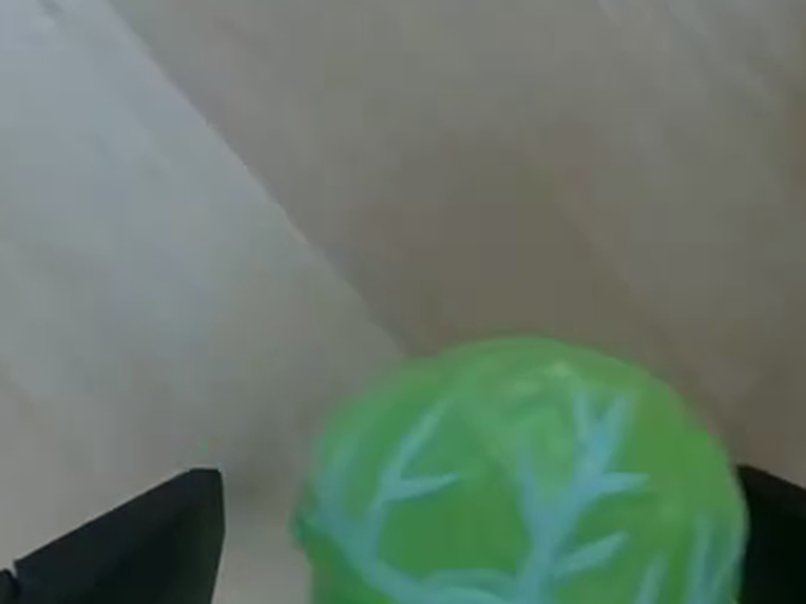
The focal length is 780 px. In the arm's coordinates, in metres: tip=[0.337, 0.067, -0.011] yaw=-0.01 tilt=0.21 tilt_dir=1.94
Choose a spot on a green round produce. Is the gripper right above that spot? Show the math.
Green round produce: pixel (526, 468)
Going straight down, the gripper lands at: (478, 510)
Error right in the image ≈ 0.004 m
Error up in the image ≈ 0.016 m
Image right, in the arm's axes = (cos(yaw), sin(yaw)) = (cos(-0.01), sin(-0.01)) = (1.000, -0.010)
Image up, in the arm's axes = (-sin(yaw), cos(yaw)) = (0.010, 1.000)
Move = error right * image right + error up * image up = 0.004 * (1.000, -0.010) + 0.016 * (0.010, 1.000) = (0.004, 0.016) m
Target = tip + move = (0.337, 0.067) + (0.004, 0.016) = (0.341, 0.083) m
Length of the move = sqrt(0.004^2 + 0.016^2) = 0.016 m
Lined up (within 0.02 m)? 0.016 < 0.02, so yes
